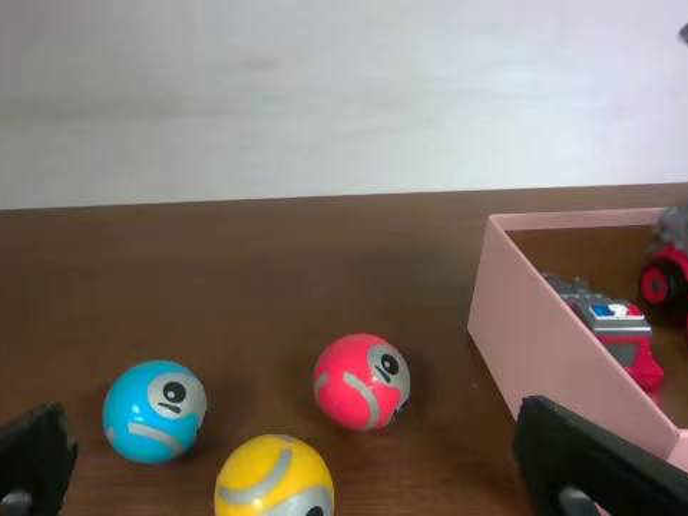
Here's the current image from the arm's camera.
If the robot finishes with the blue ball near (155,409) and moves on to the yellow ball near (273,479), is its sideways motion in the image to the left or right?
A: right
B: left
A

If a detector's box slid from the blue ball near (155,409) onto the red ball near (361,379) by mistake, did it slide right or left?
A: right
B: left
A

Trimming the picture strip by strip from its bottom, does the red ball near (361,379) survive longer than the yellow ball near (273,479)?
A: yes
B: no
A

